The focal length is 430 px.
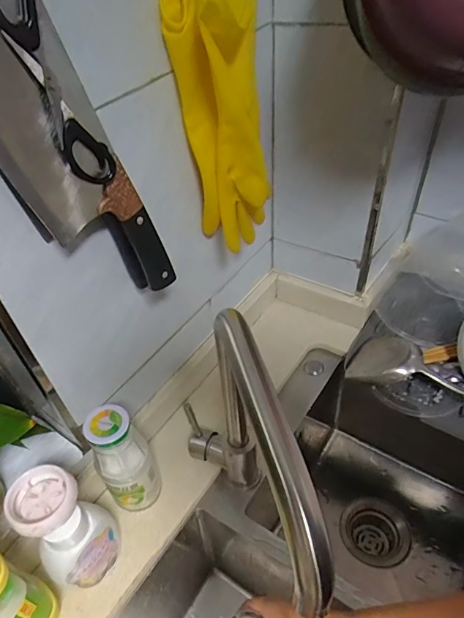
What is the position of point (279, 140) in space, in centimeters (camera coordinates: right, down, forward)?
(6.4, -23.2, 63.6)

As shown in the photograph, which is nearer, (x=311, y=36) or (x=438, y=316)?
(x=311, y=36)

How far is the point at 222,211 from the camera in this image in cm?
54.5

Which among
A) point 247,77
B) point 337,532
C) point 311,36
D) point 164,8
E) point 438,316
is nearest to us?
point 164,8

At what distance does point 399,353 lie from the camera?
687 mm

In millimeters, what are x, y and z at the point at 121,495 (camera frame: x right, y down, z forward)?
(-133, 224, 493)

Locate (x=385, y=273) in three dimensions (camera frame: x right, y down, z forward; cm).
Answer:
(26.6, -5.7, 78.1)

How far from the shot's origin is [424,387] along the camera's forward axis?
0.64 metres

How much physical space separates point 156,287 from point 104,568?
326mm

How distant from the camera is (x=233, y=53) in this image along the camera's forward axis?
1.381 feet

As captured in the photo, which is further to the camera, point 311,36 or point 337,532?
point 337,532

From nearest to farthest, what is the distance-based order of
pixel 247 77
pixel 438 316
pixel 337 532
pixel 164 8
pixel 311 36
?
1. pixel 164 8
2. pixel 247 77
3. pixel 311 36
4. pixel 337 532
5. pixel 438 316

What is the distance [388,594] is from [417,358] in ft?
1.15

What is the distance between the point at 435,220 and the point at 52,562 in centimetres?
76.7

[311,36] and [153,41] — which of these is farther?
[311,36]

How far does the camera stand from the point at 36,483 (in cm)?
40.3

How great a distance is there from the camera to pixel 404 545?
0.67 meters

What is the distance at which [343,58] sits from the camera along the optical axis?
568 mm

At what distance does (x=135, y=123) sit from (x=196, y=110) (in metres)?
0.07

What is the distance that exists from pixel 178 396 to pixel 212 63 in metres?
0.42

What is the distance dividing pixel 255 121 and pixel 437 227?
0.46 m

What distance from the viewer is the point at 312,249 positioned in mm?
735

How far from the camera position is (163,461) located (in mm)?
596
